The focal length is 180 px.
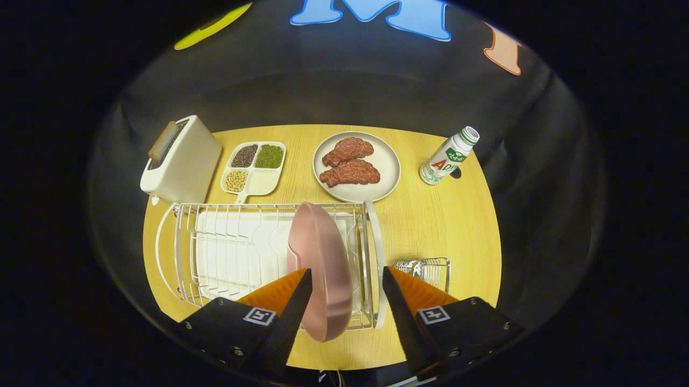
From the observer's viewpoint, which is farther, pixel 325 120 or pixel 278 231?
pixel 325 120

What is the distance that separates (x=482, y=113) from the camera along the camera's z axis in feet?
1.31

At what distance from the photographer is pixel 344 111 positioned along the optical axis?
1.485 feet

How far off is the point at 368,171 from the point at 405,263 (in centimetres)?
24.1

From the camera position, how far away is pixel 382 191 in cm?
38.5

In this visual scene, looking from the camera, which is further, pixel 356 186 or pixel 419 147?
pixel 419 147

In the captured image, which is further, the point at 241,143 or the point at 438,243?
the point at 241,143

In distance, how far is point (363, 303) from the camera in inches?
11.32

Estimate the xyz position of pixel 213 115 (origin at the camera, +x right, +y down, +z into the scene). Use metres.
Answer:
(-0.433, -0.312, 0.366)

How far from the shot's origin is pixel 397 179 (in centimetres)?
38.3

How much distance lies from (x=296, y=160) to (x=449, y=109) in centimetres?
49.2

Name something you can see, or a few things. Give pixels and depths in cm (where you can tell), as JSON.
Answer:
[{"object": "round wooden table", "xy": [447, 221], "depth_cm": 38.9}, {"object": "white bottle", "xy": [447, 157], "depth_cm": 31.6}, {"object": "cream toaster", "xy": [180, 160]}, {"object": "small wire basket", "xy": [430, 266]}, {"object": "pink plate", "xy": [318, 253]}, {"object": "white wire dish rack", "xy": [215, 211]}]

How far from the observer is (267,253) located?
1.019 ft

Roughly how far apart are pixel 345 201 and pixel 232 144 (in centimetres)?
40.4

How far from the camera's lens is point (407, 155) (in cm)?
46.5

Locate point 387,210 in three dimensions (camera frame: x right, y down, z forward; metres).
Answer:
(0.083, 0.026, 0.386)

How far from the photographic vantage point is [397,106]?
427 mm

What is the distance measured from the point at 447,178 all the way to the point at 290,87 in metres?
0.52
